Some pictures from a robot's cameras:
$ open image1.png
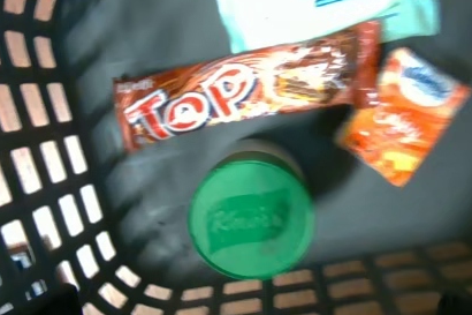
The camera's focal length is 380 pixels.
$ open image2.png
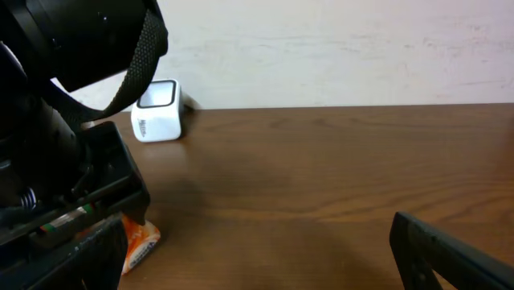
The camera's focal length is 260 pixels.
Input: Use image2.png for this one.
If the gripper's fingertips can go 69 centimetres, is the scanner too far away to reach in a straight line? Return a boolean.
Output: false
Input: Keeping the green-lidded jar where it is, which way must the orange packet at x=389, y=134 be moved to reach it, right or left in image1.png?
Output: left
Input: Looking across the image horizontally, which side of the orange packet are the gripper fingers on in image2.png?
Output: right
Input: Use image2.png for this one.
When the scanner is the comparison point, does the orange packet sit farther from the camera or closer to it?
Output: closer
